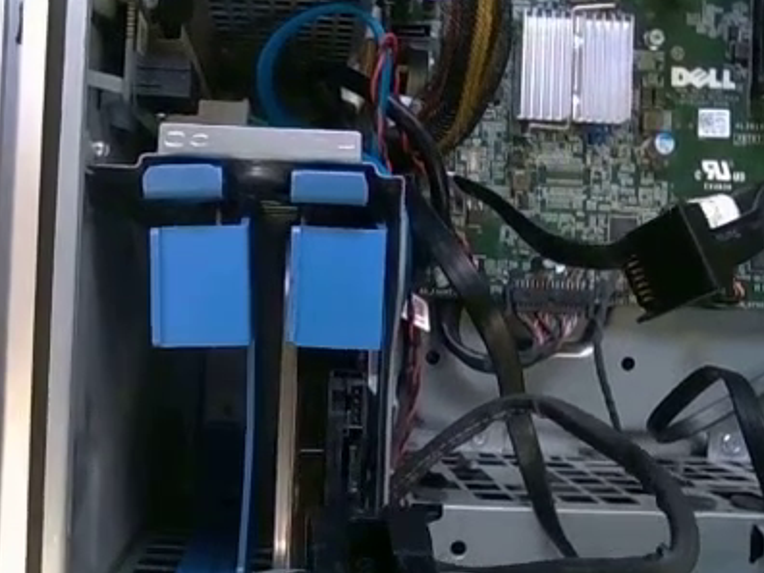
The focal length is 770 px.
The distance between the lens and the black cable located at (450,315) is 30.4 cm.
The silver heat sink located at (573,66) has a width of 4.2 cm.
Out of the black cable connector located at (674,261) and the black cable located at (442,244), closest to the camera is the black cable connector.
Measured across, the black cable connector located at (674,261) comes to 1.4 cm.
